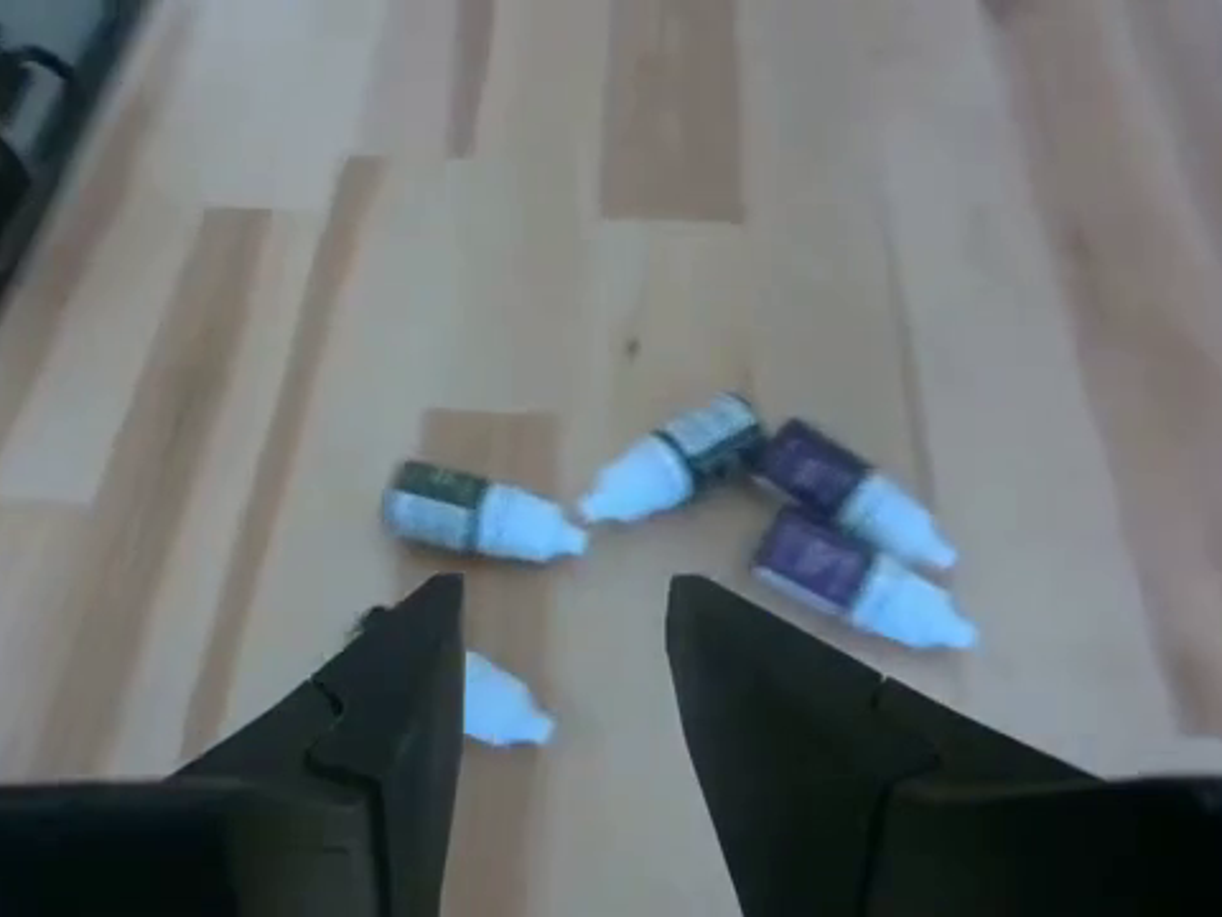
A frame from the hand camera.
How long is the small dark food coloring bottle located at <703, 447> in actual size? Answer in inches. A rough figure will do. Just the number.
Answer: 2
